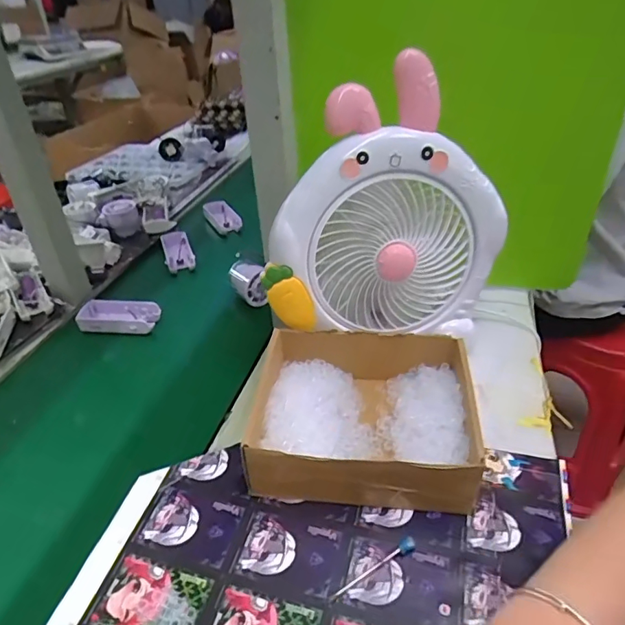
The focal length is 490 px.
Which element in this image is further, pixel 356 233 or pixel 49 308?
pixel 49 308

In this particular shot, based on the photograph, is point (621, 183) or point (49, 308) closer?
point (49, 308)

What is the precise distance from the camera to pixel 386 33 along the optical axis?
0.536m

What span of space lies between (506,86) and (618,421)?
0.858 metres

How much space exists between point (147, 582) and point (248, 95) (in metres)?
0.456

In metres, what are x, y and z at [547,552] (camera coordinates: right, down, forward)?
(0.194, 0.198, 0.408)

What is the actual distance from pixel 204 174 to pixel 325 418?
31.49 inches

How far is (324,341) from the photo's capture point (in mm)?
551

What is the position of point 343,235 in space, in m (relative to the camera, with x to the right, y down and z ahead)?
(0.033, -0.082, 0.527)

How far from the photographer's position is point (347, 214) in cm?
51.9

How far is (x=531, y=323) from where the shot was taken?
2.138 feet

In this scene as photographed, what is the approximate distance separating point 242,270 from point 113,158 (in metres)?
0.695

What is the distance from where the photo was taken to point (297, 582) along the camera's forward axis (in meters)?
0.402

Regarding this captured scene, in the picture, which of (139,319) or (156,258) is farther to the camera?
(156,258)

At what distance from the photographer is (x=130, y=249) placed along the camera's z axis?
2.779 feet

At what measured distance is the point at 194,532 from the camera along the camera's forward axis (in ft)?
1.439

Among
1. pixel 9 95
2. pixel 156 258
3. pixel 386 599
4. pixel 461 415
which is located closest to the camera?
pixel 386 599

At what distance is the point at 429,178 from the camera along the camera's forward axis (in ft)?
1.673

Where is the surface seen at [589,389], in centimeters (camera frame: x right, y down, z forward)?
(60.4, 16.8, 107.8)

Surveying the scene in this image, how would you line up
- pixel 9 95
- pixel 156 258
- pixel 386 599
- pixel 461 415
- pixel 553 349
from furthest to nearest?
pixel 553 349 > pixel 156 258 > pixel 9 95 > pixel 461 415 > pixel 386 599

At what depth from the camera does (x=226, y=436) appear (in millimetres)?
527

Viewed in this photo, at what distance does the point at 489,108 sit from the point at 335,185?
28.5cm

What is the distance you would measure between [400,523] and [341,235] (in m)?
0.287
